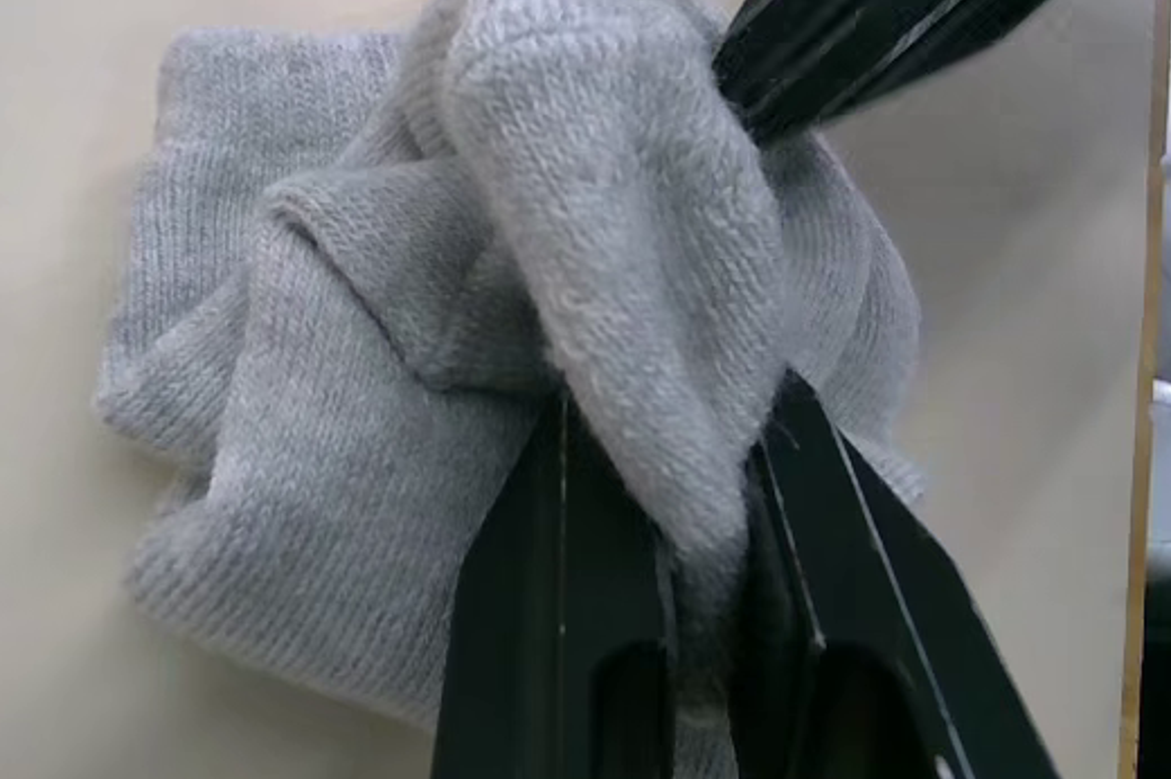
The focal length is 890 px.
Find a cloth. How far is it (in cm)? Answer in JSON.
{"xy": [399, 237], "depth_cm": 8.0}
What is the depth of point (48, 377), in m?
0.09
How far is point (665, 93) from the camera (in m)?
0.07
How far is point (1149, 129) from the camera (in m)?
0.16
